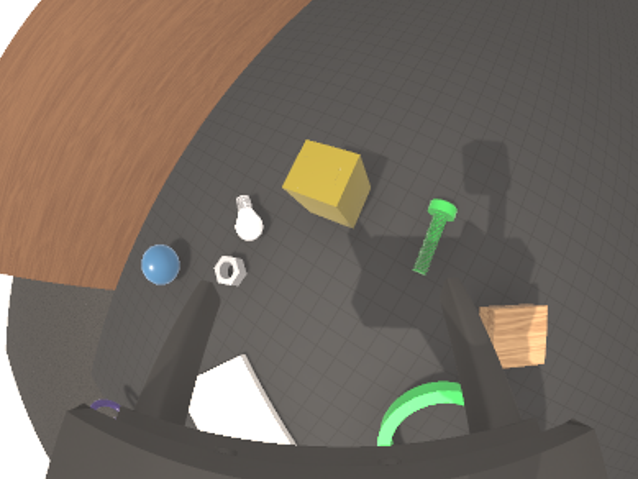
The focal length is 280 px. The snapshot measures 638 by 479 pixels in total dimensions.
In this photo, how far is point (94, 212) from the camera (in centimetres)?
47.5

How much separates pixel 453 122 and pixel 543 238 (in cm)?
13.6

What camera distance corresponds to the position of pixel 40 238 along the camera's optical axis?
375mm

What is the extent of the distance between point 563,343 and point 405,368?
0.142 metres

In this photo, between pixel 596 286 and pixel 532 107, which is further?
pixel 532 107

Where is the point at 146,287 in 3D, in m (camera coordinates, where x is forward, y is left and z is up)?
(0.300, 0.211, -0.059)

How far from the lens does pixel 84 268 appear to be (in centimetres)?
50.1

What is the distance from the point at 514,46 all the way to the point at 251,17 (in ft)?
1.928

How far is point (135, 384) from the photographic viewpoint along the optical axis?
0.931 ft

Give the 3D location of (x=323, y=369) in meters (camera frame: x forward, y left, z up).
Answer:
(0.223, -0.003, -0.110)

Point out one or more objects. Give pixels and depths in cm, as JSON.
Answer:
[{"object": "cube", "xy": [517, 333], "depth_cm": 14.8}, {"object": "ball", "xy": [159, 264], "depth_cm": 25.2}, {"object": "tile", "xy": [236, 404], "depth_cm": 23.1}, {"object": "block", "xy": [328, 182], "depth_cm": 18.6}, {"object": "nut", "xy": [225, 266], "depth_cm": 26.3}, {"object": "bulb", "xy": [248, 220], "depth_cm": 24.4}]

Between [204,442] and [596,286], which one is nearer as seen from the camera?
[204,442]

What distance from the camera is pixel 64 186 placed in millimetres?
388

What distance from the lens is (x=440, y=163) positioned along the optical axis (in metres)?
0.227

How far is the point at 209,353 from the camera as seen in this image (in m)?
0.258

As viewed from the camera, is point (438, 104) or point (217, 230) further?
point (217, 230)

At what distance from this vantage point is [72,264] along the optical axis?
46.9 cm

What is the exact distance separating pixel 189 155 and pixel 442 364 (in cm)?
35.2
